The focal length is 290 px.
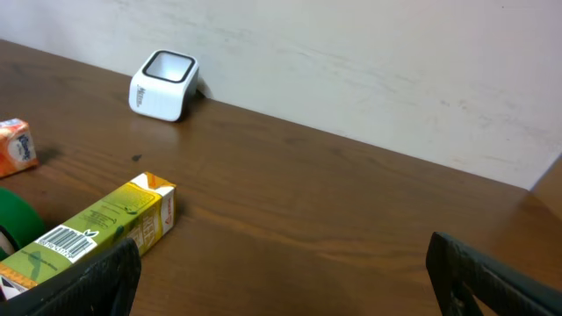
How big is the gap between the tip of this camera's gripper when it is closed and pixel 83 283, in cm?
5.4

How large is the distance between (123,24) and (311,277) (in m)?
0.587

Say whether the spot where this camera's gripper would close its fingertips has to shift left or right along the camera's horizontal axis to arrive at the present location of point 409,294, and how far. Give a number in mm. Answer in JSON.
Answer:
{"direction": "right", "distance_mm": 142}

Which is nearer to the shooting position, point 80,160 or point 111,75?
point 80,160

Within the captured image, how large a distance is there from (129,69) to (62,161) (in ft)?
1.100

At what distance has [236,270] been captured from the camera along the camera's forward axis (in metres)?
0.277

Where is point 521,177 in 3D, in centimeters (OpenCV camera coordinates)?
(54.6, 4.8, 63.4)

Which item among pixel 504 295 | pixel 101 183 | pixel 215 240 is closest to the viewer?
pixel 504 295

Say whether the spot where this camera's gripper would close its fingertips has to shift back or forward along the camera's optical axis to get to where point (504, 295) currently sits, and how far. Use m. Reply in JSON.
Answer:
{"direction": "back", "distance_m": 0.031}

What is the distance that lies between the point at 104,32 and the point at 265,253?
1.850 feet

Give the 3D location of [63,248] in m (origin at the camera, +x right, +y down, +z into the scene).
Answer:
(-0.145, 0.062, 0.191)

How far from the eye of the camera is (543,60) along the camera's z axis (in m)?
0.521

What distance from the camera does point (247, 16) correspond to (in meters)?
0.535

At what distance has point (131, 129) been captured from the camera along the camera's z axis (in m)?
0.440

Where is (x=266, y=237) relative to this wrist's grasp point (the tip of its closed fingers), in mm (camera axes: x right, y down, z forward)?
(-13, 57, 228)

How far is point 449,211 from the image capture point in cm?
47.5

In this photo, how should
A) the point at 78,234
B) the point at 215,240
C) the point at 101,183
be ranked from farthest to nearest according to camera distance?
1. the point at 101,183
2. the point at 215,240
3. the point at 78,234

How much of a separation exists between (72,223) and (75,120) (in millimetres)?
279

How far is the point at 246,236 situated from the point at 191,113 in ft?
1.008

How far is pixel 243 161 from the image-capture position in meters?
0.445

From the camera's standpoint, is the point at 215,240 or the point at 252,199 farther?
the point at 252,199

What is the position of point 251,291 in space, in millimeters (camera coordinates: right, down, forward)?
(-25, 125, 262)

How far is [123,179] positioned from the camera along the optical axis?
34.4 cm

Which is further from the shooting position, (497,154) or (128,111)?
(497,154)

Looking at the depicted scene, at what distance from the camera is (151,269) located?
256 millimetres

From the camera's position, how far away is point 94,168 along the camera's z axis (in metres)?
0.346

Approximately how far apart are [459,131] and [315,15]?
1.260 ft
